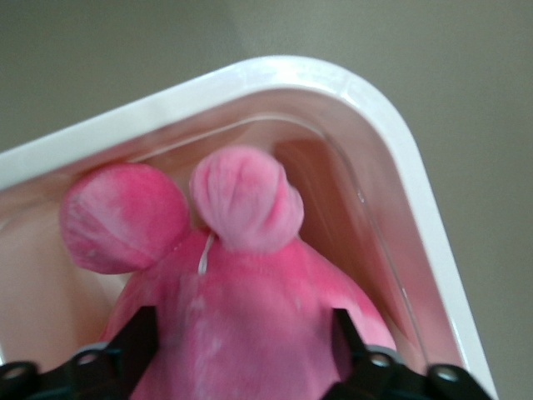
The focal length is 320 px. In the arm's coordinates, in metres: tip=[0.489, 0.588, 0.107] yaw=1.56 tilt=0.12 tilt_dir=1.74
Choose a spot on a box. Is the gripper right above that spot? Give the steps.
Box: pixel (341, 141)
Spot straight below the gripper: (247, 318)
Gap right in the image ≈ 0.058 m
Gap up in the image ≈ 0.092 m
Image right, in the arm's axes = (cos(yaw), sin(yaw)) = (cos(1.56), sin(1.56)) = (0.011, 1.000)
Image up, in the arm's axes = (-sin(yaw), cos(yaw)) = (-1.000, 0.011)
Move = gap right × image right + gap up × image up = 0.058 × (0.011, 1.000) + 0.092 × (-1.000, 0.011) = (-0.091, 0.059) m
Goal = tip + move = (0.489, 0.588) + (-0.091, 0.059) = (0.398, 0.647) m
Length of the move = √((-0.091)² + 0.059²) = 0.108 m
Lined up (within 0.02 m)? 0.108 ≥ 0.02, so no
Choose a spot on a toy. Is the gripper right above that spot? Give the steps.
Toy: pixel (245, 296)
Spot straight below the gripper: (247, 318)
Gap right in the image ≈ -0.001 m
Gap up in the image ≈ 0.017 m
Image right, in the arm's axes = (cos(yaw), sin(yaw)) = (cos(1.56), sin(1.56)) = (0.011, 1.000)
Image up, in the arm's axes = (-sin(yaw), cos(yaw)) = (-1.000, 0.011)
Move = gap right × image right + gap up × image up = -0.001 × (0.011, 1.000) + 0.017 × (-1.000, 0.011) = (-0.017, -0.001) m
Goal = tip + move = (0.489, 0.588) + (-0.017, -0.001) = (0.472, 0.587) m
Length of the move = √((-0.017)² + (-0.001)²) = 0.017 m
Lined up (within 0.02 m)? 0.017 < 0.02, so yes
